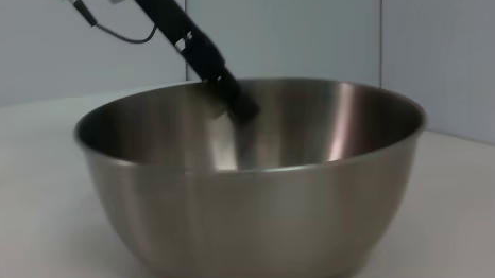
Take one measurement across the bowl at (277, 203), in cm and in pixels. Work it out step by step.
Actual size ≈ 18.0 cm
Opposite edges: (96, 191), (406, 180)
Apparent size = √((406 - 96)² + (191 - 180)²) = 310 px
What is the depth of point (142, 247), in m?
0.38
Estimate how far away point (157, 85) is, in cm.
106.2
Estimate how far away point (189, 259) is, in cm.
35.7
